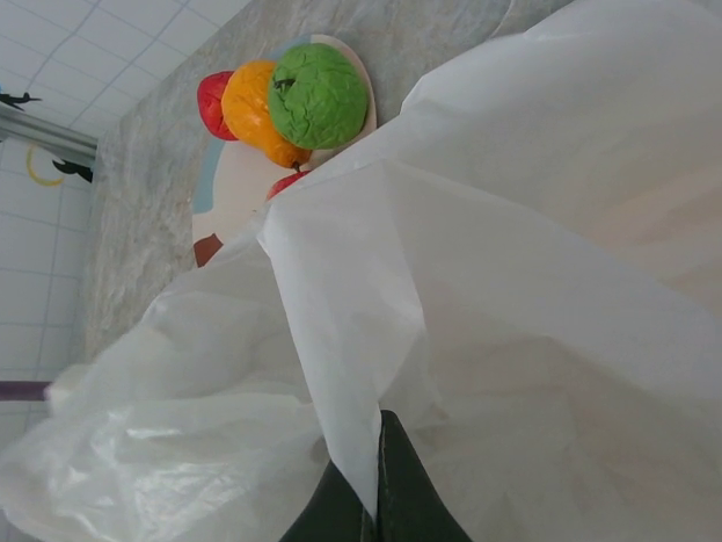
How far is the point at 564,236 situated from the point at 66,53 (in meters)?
0.693

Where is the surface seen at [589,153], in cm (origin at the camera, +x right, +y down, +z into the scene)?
(10.8, -5.5, 21.2)

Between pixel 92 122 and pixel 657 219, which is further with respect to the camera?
pixel 92 122

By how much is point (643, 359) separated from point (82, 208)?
0.888m

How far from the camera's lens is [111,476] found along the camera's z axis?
0.450ft

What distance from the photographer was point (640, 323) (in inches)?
7.62

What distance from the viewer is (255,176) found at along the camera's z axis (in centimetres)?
42.5

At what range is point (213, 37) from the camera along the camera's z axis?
21.59 inches

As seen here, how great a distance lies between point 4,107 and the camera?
72.1 cm

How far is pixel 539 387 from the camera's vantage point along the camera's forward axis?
216mm

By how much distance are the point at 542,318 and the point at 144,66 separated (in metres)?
0.655

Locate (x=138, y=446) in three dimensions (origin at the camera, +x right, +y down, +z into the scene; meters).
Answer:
(-0.067, 0.053, 0.137)

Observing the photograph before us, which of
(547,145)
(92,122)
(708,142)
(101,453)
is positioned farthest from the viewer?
(92,122)

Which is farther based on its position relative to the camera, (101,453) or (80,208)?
(80,208)

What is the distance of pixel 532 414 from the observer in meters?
0.216

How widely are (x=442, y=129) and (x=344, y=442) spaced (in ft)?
0.616

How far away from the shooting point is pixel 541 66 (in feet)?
0.700

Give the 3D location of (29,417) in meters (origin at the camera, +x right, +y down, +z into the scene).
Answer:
(-0.512, 0.226, 0.697)

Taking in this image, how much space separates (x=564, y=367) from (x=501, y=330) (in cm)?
3.3

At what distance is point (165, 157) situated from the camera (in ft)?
1.916

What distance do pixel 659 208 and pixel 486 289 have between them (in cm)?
8.3

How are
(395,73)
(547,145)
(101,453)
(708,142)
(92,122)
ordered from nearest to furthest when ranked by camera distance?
1. (101,453)
2. (708,142)
3. (547,145)
4. (395,73)
5. (92,122)

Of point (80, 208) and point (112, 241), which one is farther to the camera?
point (80, 208)
